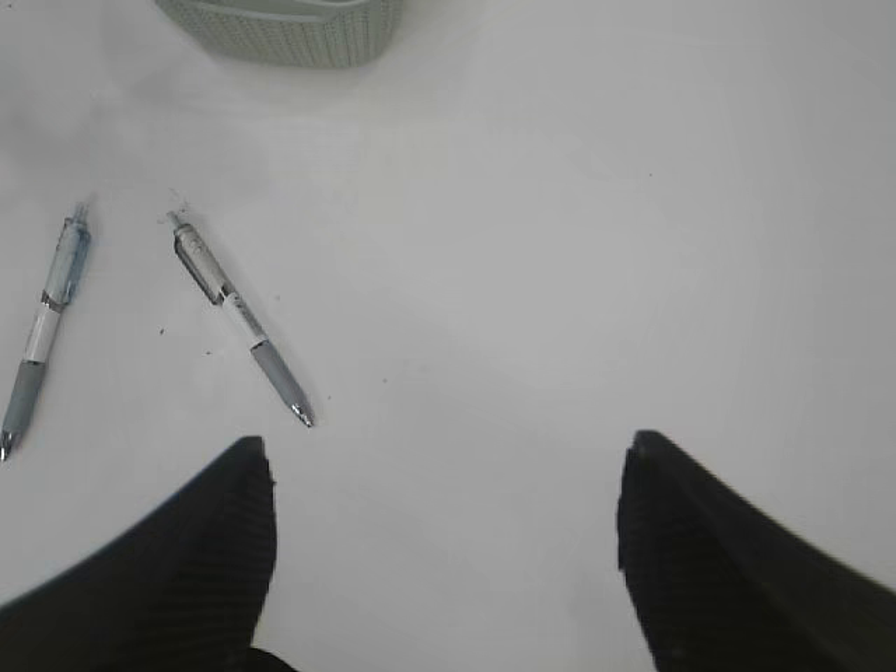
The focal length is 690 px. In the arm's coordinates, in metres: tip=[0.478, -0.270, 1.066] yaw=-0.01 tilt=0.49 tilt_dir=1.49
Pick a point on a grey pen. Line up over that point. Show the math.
Grey pen: pixel (191, 251)
Spot straight below the gripper: (416, 383)
Error right in the image: about -0.130 m
Error up in the image: about 0.077 m
Image right, in the arm's axes = (cos(yaw), sin(yaw)) = (cos(-0.01), sin(-0.01)) = (1.000, -0.010)
Image up, in the arm's axes = (-sin(yaw), cos(yaw)) = (0.010, 1.000)
Move = error right * image right + error up * image up = -0.130 * (1.000, -0.010) + 0.077 * (0.010, 1.000) = (-0.129, 0.078) m
Goal = tip + move = (0.478, -0.270) + (-0.129, 0.078) = (0.349, -0.192) m
Length of the move = sqrt((-0.129)^2 + 0.078^2) = 0.151 m
Lined up before the move (within 0.02 m)? 0.151 >= 0.02, so no
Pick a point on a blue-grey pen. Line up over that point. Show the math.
Blue-grey pen: pixel (73, 244)
Spot straight below the gripper: (416, 383)
Error right in the image: about -0.197 m
Error up in the image: about 0.081 m
Image right, in the arm's axes = (cos(yaw), sin(yaw)) = (cos(-0.01), sin(-0.01)) = (1.000, -0.010)
Image up, in the arm's axes = (-sin(yaw), cos(yaw)) = (0.010, 1.000)
Move = error right * image right + error up * image up = -0.197 * (1.000, -0.010) + 0.081 * (0.010, 1.000) = (-0.196, 0.083) m
Goal = tip + move = (0.478, -0.270) + (-0.196, 0.083) = (0.282, -0.187) m
Length of the move = sqrt((-0.196)^2 + 0.083^2) = 0.213 m
Lined up before the move (within 0.02 m)? 0.213 >= 0.02, so no
